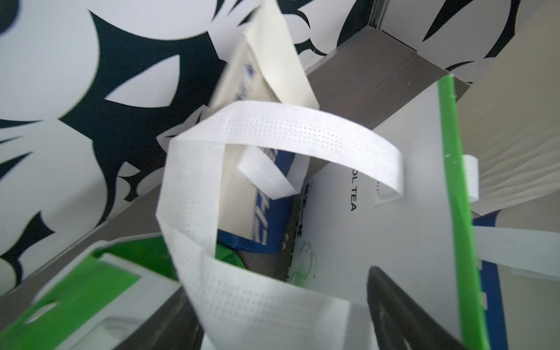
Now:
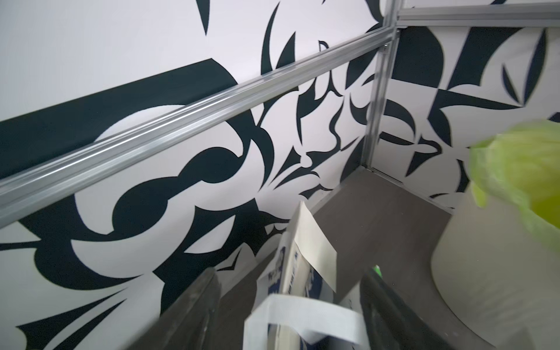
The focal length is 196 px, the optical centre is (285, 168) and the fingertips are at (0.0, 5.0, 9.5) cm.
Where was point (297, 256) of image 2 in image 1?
[252, 72]
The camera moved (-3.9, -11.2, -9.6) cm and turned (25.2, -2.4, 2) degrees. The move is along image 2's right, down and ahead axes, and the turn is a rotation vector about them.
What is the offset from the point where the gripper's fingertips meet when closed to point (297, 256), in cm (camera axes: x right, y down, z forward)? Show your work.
In image 1: (252, 72)
Lens distortion: small, but non-square pixels can throw off triangulation
Estimated depth ≈ 26.4 cm
Right of the camera ≈ 1.6 cm
Down from the camera ≈ 11.1 cm
Offset = (right, down, depth) − fingertips = (1.6, 11.1, 26.4) − (0.0, 5.0, 9.5) = (1.6, 6.1, 16.9) cm
Between the fingers? no
